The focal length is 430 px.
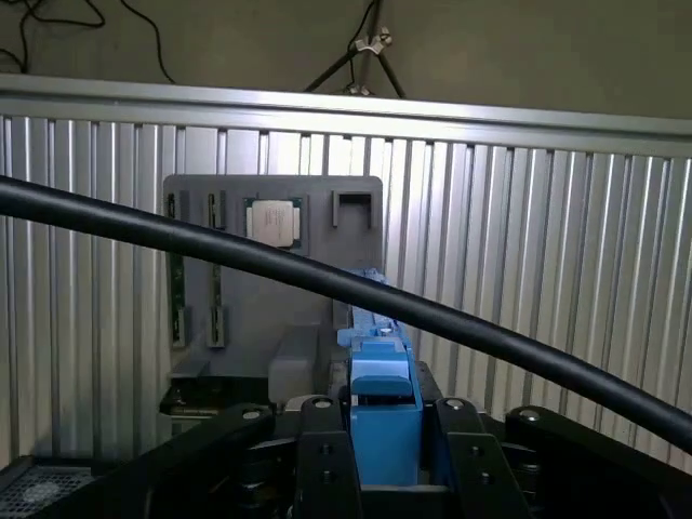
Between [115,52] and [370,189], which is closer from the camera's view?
[370,189]

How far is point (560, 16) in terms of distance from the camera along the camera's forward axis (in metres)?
1.271

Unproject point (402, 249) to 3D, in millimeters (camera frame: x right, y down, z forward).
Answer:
(56, -15, 419)

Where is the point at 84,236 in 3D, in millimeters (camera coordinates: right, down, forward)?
(-252, -27, 408)

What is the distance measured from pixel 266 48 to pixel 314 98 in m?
0.964

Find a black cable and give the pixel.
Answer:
(433,313)

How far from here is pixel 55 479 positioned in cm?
39.8

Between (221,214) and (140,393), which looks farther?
(140,393)

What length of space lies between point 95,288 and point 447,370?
0.360 meters

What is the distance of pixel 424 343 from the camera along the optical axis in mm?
429

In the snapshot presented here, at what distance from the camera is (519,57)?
1.270m

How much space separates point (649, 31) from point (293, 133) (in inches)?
56.75

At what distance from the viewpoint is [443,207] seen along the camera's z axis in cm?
41.8

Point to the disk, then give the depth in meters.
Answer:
[384,404], 0.118 meters

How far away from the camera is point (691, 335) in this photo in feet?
1.433

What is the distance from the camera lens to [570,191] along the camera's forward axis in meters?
0.422

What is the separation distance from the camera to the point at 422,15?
4.100 ft

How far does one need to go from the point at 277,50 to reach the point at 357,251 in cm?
103.7

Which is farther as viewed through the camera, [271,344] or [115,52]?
[115,52]
